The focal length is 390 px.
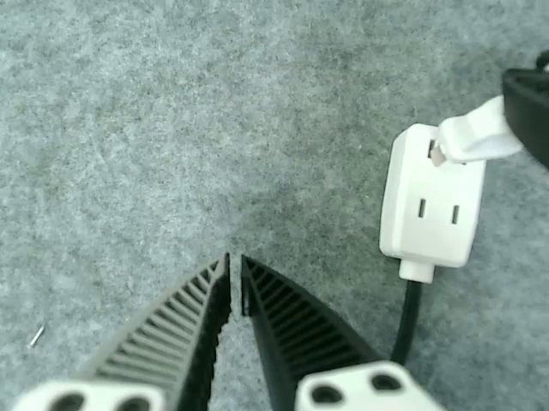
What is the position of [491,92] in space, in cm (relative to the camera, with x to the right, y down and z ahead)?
(9.1, -4.7, 16.2)

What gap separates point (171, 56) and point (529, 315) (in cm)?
18.0

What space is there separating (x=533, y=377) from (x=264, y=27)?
0.583 feet

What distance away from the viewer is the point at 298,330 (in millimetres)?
91

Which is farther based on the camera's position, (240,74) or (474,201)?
(240,74)

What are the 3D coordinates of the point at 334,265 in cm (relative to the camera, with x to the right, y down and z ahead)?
(2.5, 2.4, 15.5)

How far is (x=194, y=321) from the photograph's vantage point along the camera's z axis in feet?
0.309

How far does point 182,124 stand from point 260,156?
0.118 feet

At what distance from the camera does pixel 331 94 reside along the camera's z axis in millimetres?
164

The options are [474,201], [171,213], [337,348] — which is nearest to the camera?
[337,348]

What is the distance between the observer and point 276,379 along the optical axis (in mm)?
84

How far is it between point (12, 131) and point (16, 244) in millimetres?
48

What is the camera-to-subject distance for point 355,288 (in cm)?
15.4

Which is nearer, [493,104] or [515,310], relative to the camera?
[493,104]

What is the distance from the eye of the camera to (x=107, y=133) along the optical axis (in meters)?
0.164

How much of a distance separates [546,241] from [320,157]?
0.096m

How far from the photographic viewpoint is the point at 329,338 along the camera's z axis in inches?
3.45

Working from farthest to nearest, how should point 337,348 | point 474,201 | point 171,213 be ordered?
1. point 171,213
2. point 474,201
3. point 337,348

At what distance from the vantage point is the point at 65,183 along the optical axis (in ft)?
0.533

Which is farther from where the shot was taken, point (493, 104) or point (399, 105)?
point (399, 105)

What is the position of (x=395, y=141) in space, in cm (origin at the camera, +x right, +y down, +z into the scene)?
(4.8, -2.5, 15.1)

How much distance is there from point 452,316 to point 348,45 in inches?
4.67

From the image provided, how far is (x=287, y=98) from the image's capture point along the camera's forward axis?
0.164 meters
